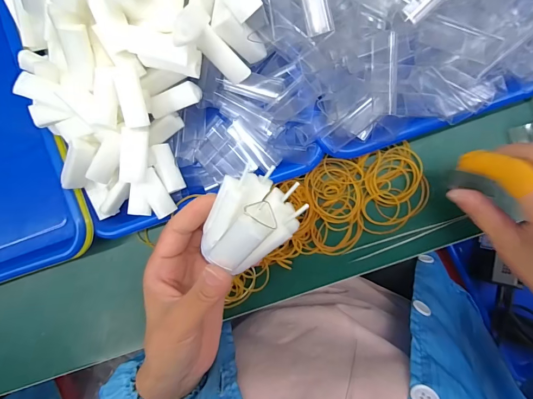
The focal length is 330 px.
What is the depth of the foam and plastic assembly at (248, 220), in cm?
19.7
